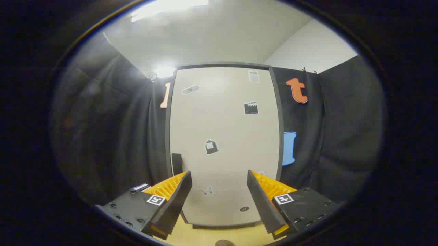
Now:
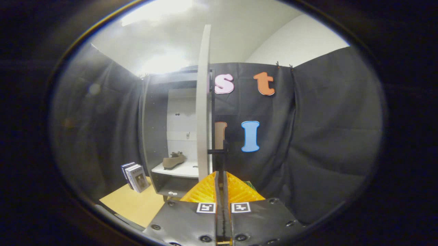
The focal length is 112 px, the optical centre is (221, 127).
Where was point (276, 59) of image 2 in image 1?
[298, 65]
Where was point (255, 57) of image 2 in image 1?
[272, 62]
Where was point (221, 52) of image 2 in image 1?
[239, 58]
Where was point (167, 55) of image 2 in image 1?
[182, 60]
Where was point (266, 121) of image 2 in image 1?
[301, 131]
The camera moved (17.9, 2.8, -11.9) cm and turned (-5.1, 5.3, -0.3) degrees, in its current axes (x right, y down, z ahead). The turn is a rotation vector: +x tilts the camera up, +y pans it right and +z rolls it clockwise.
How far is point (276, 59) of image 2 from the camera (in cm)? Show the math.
Match in image 1: (298, 65)
Lens distortion: too large to triangulate
Estimated depth: about 102.6 cm
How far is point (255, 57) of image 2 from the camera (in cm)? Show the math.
Match in image 1: (272, 62)
Lens distortion: too large to triangulate
Estimated depth: about 149.3 cm
